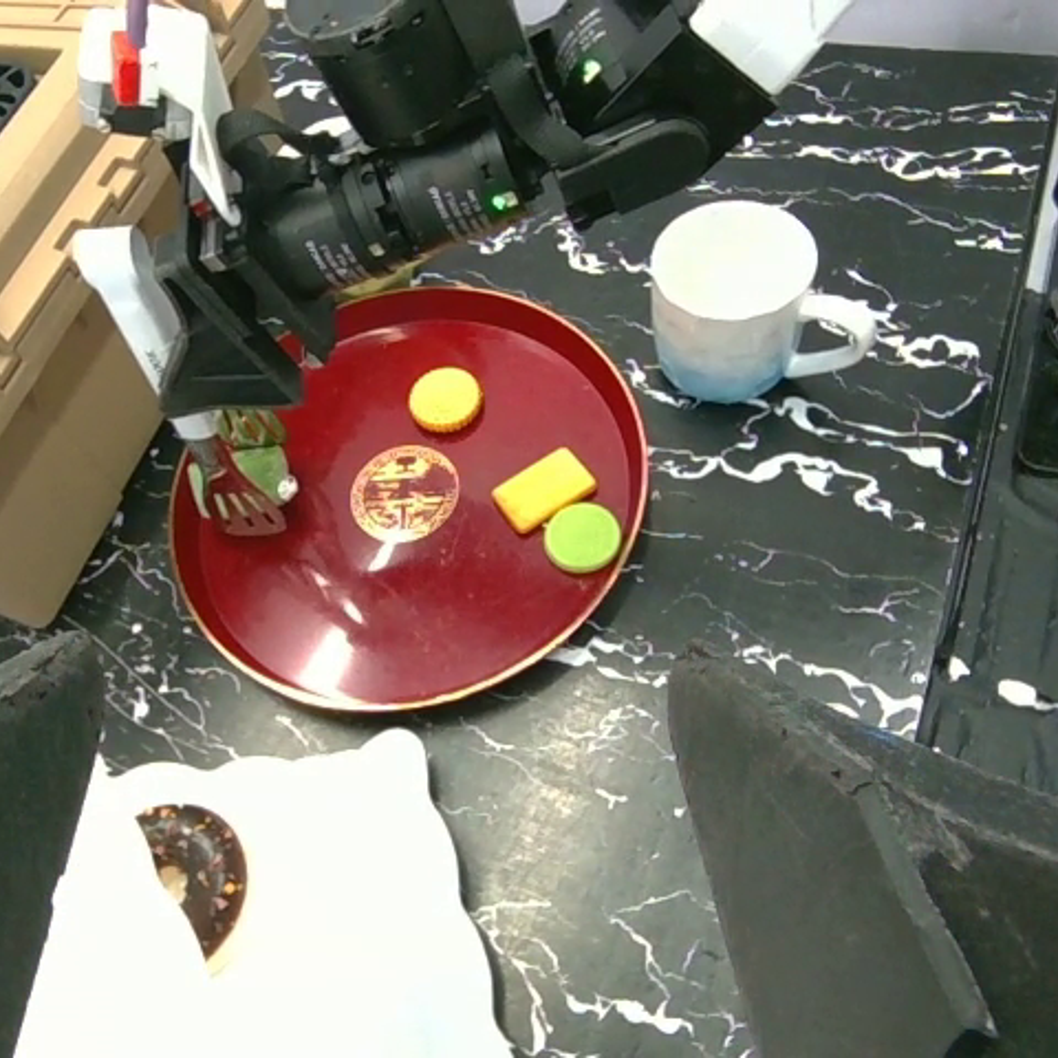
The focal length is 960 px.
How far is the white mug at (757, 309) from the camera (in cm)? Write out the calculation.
Real span ≈ 10.7 cm
Edges: (724, 204), (780, 380)
Apparent span = √((780 - 724)² + (380 - 204)²) = 185 px
Distance = focal length × real span / apparent span = 960 × 10.7 / 185 = 55.5 cm
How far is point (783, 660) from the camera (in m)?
0.510
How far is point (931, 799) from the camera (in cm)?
8.2
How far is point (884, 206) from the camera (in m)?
0.634
